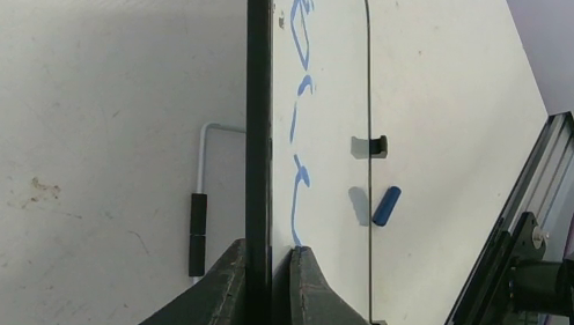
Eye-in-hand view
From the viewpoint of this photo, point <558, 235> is 704 mm away.
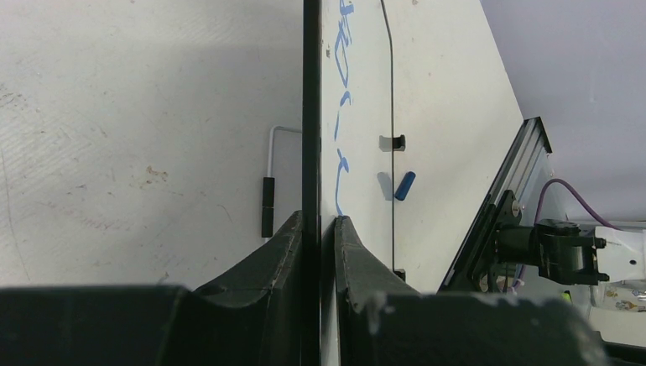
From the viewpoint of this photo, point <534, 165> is 709 mm away.
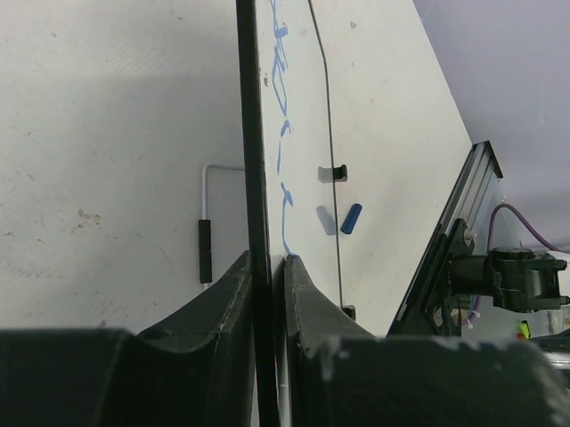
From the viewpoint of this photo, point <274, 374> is 113 mm away.
